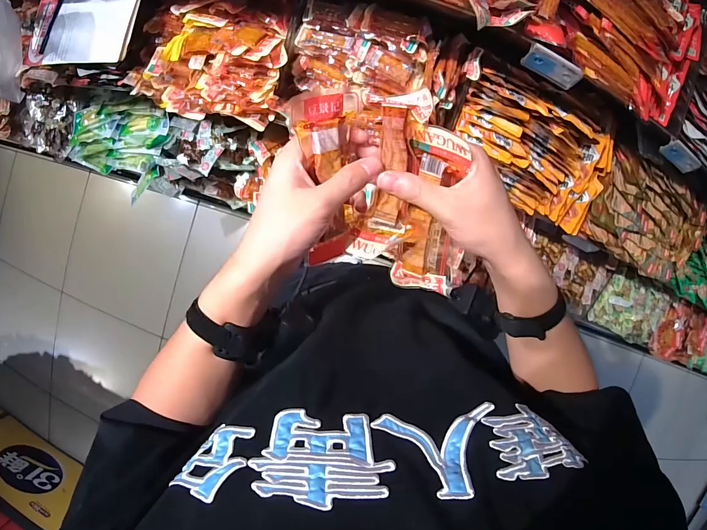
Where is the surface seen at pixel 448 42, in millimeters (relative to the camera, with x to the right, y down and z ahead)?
(165, -354, 529)

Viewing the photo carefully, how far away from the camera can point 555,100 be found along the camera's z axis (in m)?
0.51

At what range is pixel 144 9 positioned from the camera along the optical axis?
19.85 inches

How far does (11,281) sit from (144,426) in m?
1.88

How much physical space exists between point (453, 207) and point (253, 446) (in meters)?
0.22

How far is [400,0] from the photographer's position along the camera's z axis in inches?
18.39

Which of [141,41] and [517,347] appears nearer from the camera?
[517,347]

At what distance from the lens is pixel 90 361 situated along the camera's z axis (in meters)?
1.45

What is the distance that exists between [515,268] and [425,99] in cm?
14.9

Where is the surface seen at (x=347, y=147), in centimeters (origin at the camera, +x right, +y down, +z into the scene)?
(-0.4, -9.6, 30.3)

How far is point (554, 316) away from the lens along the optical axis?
1.037 ft

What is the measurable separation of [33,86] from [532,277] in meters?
1.28

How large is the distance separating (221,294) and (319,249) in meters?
0.10

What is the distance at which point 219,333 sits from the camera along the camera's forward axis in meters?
0.29

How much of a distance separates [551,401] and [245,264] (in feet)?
1.02

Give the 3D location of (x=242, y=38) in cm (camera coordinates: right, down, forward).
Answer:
(-16.5, -36.2, 51.4)

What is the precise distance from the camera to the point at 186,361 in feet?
0.97

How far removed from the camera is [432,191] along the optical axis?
10.97 inches

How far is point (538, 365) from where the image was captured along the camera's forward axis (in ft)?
1.12
